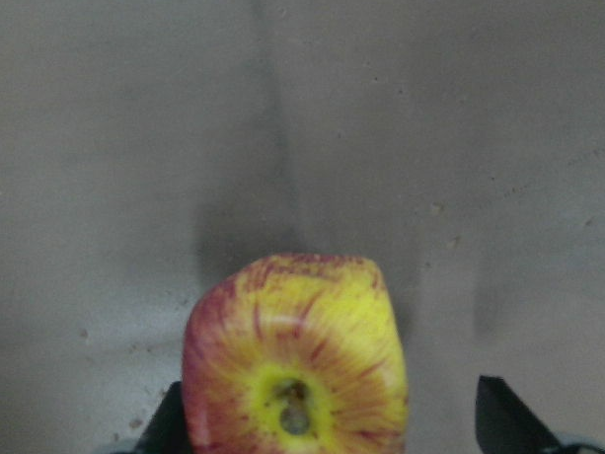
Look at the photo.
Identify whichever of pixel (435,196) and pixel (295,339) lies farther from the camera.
pixel (435,196)
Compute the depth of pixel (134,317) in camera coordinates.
approximately 16 cm
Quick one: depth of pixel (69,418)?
approximately 17 cm
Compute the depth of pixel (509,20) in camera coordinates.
approximately 15 cm
